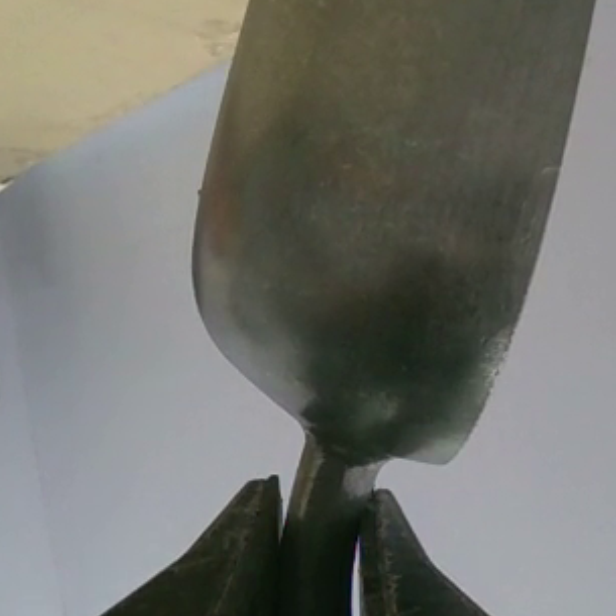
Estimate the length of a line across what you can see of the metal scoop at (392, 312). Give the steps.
Actual size ≈ 4.4 cm
Endpoints: (195, 263), (508, 341)
Size in pixels = √((508 − 195)² + (341 − 263)²) = 323 px
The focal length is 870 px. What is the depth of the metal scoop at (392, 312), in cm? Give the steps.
Distance = focal length × actual size / size in pixels = 870 × 4.4 / 323 = 11.9 cm
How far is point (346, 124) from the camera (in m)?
0.110
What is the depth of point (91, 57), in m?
0.578
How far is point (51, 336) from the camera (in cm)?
97.0
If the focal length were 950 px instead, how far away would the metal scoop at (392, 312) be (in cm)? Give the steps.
Distance = focal length × actual size / size in pixels = 950 × 4.4 / 323 = 12.9 cm
